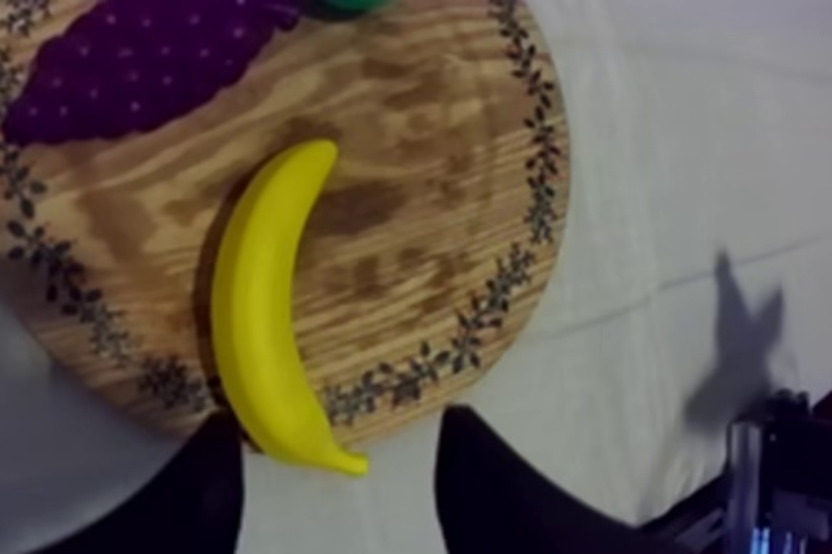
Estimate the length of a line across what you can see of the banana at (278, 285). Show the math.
Physical size: about 13.5 cm
Endpoints: (267, 163), (296, 464)
Size in the image = sqrt((296 - 267)^2 + (464 - 163)^2) = 302 px
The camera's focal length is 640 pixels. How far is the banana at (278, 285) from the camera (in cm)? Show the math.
Depth = focal length * physical size / size in the image = 640 * 13.5 / 302 = 28.6 cm
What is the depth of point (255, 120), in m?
0.30
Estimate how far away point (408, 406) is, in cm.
32.0
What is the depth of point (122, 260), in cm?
27.7
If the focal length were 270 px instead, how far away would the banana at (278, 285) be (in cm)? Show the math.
Depth = focal length * physical size / size in the image = 270 * 13.5 / 302 = 12.1 cm
